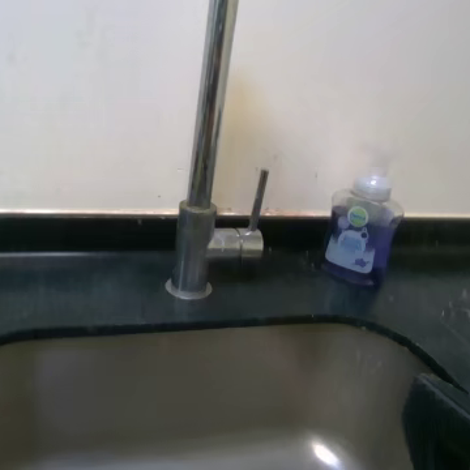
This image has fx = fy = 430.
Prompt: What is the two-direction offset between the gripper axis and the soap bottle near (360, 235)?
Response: Right 0.183 meters; down 0.157 meters

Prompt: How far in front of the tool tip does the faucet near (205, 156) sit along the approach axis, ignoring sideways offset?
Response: 0.303 meters

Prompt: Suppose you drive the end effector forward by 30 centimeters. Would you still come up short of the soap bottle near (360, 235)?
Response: Yes

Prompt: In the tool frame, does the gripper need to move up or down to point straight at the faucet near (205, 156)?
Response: Down

